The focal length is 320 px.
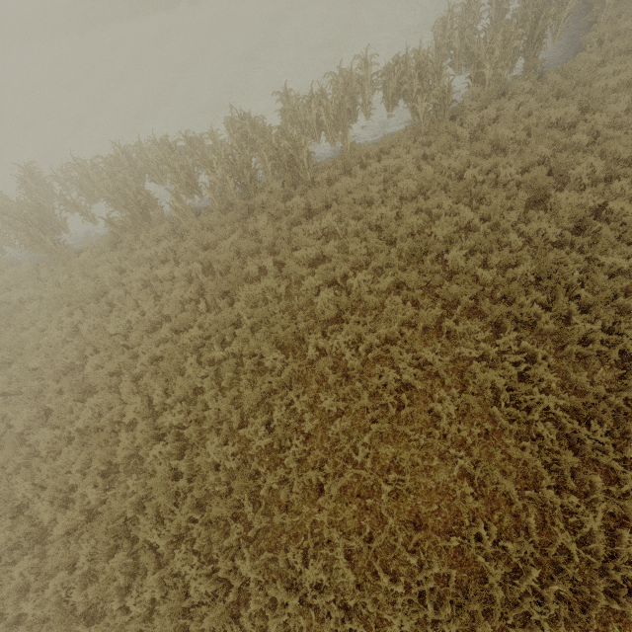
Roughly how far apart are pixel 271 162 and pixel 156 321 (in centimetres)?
635

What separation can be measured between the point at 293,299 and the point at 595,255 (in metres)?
7.26

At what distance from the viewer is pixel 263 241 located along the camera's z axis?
10.1m

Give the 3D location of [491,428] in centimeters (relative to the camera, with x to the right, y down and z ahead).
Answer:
(351, 225, 633)

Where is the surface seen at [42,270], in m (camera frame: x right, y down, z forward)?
(-10.48, -1.76, 12.12)

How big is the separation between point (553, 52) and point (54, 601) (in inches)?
869

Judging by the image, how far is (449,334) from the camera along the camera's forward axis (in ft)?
24.5

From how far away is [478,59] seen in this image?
435 inches

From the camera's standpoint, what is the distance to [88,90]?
2344cm

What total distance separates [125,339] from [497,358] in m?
10.2

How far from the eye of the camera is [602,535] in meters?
4.89

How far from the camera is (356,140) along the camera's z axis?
12219 mm

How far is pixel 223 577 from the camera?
5922 millimetres

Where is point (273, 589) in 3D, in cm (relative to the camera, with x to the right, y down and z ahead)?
(-77, 487, 563)

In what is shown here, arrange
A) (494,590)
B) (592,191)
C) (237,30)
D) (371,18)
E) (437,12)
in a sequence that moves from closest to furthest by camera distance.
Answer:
(494,590) < (592,191) < (437,12) < (371,18) < (237,30)

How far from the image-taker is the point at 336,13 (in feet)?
64.4

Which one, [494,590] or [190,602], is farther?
[190,602]

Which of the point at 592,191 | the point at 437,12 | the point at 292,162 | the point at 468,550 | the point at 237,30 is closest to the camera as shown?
the point at 468,550

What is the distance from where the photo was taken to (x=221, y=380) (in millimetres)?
8234

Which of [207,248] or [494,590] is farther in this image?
[207,248]

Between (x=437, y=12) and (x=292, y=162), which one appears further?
(x=437, y=12)

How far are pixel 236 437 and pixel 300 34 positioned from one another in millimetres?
23678
